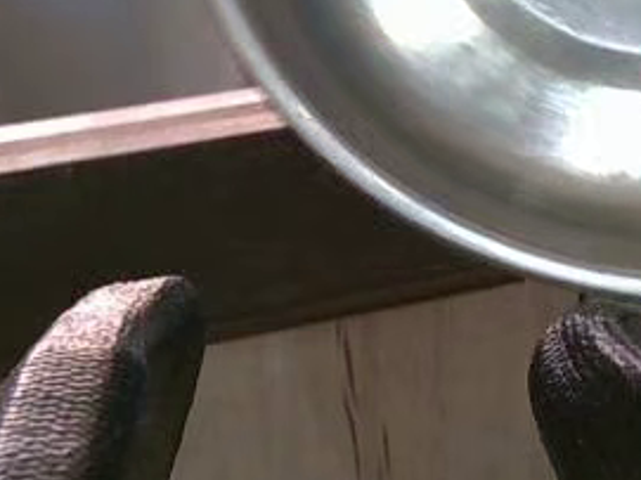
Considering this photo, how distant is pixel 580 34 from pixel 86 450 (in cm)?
13.9

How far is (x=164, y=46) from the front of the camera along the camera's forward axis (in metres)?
0.838

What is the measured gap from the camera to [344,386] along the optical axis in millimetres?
431

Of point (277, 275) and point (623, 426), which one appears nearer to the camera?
point (623, 426)

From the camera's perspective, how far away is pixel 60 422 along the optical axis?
0.225 ft

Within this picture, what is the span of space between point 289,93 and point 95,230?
0.216 m

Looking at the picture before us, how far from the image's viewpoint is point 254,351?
1.349ft

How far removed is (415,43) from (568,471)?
3.88 inches

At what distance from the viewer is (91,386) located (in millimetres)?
73

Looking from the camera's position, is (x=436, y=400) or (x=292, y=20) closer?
(x=292, y=20)

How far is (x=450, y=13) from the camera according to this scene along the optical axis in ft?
0.587

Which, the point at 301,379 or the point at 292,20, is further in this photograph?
the point at 301,379

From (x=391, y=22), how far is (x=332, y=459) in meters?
0.307

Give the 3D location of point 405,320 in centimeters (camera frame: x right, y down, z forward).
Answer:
(3.7, 3.5, 42.2)

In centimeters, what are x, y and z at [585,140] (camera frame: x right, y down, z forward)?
(4.7, -1.8, 17.0)

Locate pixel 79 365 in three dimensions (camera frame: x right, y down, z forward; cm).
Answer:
(-1.9, 1.0, 7.5)

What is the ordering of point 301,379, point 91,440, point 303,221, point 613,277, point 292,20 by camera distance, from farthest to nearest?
point 301,379, point 303,221, point 292,20, point 613,277, point 91,440

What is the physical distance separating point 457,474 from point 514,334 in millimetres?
80

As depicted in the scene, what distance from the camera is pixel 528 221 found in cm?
15.8

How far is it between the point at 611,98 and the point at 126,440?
0.130 meters

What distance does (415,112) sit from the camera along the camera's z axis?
170mm

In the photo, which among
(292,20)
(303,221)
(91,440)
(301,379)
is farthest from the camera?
(301,379)

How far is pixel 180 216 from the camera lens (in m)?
0.360
